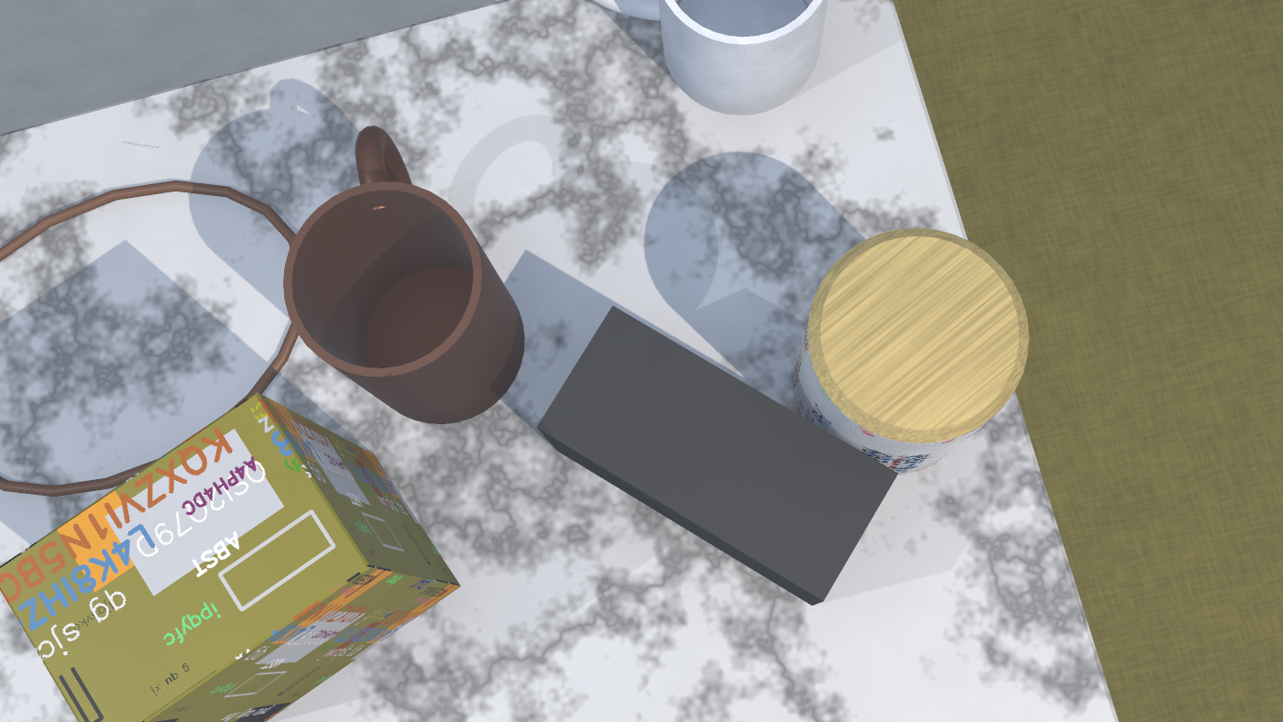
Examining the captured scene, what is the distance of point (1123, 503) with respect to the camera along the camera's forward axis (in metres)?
1.531

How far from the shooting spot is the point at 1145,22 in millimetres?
1622

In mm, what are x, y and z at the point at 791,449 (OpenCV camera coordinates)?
(54, 32, 541)

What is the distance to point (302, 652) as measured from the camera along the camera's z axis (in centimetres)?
51.0

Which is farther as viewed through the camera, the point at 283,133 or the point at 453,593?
the point at 283,133

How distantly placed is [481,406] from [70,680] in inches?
8.11

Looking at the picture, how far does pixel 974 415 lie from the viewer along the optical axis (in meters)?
0.500

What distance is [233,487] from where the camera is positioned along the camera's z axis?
45.7 cm

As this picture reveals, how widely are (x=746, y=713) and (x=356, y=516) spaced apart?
0.629 feet

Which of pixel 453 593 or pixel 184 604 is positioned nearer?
pixel 184 604

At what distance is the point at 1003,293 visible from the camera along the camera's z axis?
506 mm

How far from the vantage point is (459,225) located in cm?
51.7

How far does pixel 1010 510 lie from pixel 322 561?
28.5 cm

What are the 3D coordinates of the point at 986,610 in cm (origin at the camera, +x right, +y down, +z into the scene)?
(13.6, 9.8, 59.5)

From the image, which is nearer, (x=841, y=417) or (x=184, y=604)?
(x=184, y=604)

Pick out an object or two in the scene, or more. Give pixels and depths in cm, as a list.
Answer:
- mug (402, 294): 62.7 cm
- can (911, 346): 50.5 cm

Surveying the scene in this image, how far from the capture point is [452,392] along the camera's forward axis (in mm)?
563

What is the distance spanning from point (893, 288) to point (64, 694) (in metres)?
0.290
